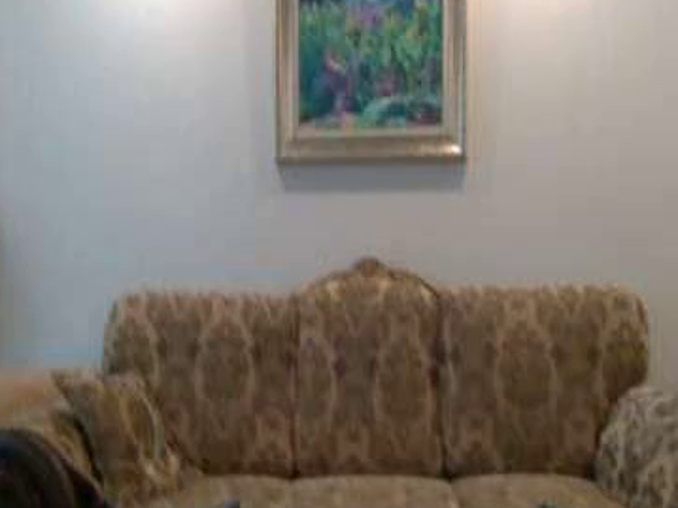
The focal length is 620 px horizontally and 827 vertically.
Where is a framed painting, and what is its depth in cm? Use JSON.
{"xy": [372, 19], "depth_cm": 253.7}
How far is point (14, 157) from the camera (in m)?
2.64
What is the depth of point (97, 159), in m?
2.62
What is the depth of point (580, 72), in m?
2.51
